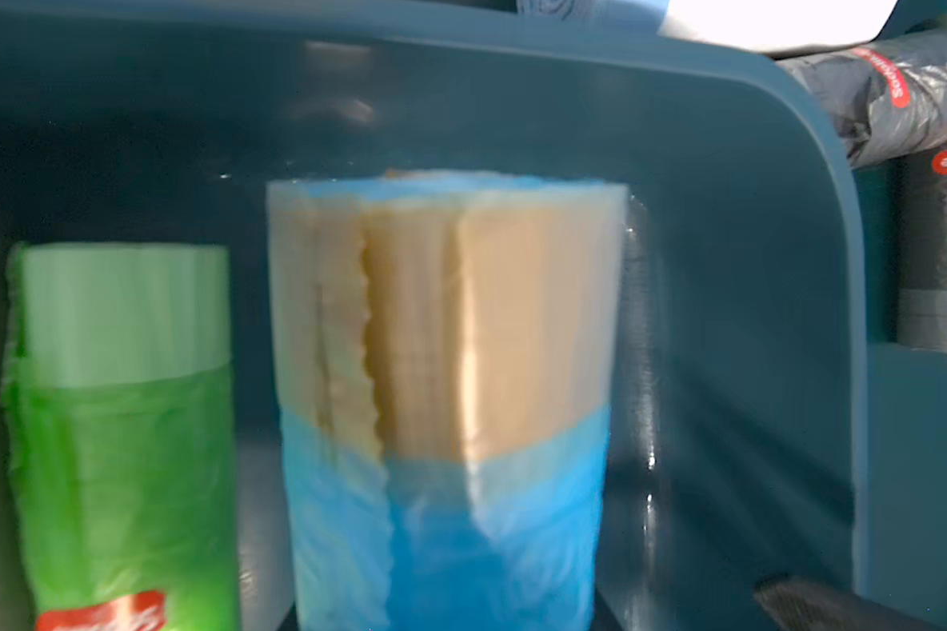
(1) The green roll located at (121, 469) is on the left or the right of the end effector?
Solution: left
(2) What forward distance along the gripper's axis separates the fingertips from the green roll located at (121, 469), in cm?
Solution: 1.7
